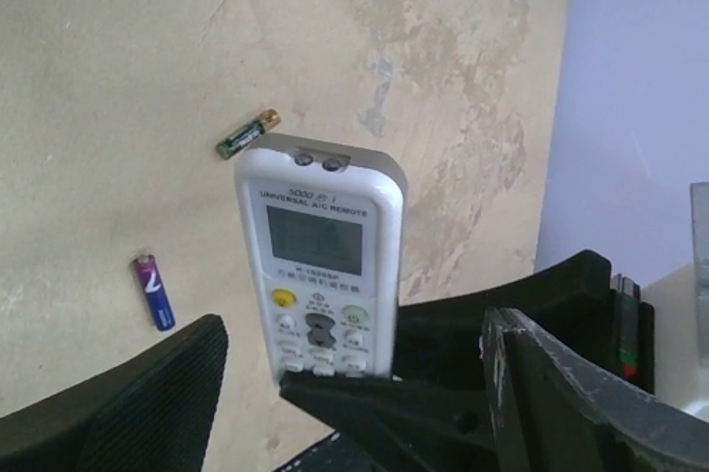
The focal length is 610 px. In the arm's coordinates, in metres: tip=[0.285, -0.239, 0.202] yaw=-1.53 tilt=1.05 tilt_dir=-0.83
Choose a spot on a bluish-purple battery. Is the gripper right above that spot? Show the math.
Bluish-purple battery: at (145, 264)
Where the gripper would land: (9, 203)
Offset right in the image ≈ 0.056 m
Offset up in the image ≈ -0.041 m
Image right, in the arm's axes = (cos(yaw), sin(yaw)) = (cos(-1.53), sin(-1.53)) = (0.041, -0.999)
Image up, in the arm's axes = (-sin(yaw), cos(yaw)) = (0.999, 0.041)
Move = offset right · image right + offset up · image up = 0.056 · (0.041, -0.999) + (-0.041) · (0.999, 0.041) = (-0.039, -0.058) m
Goal = tip + move = (0.285, -0.239) + (-0.039, -0.058) = (0.246, -0.297) m
Length of the move = √((-0.039)² + (-0.058)²) = 0.070 m
Lined up (within 0.02 m)? 0.070 ≥ 0.02, so no
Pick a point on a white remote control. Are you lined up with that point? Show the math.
White remote control: at (321, 190)
Where the gripper would land: (9, 203)
Offset right in the image ≈ 0.015 m
Offset up in the image ≈ 0.024 m
Image right, in the arm's axes = (cos(yaw), sin(yaw)) = (cos(-1.53), sin(-1.53)) = (0.041, -0.999)
Image up, in the arm's axes = (-sin(yaw), cos(yaw)) = (0.999, 0.041)
Move = offset right · image right + offset up · image up = 0.015 · (0.041, -0.999) + 0.024 · (0.999, 0.041) = (0.025, -0.014) m
Goal = tip + move = (0.285, -0.239) + (0.025, -0.014) = (0.310, -0.253) m
Length of the move = √(0.025² + (-0.014)²) = 0.029 m
Lined up (within 0.02 m)? 0.029 ≥ 0.02, so no
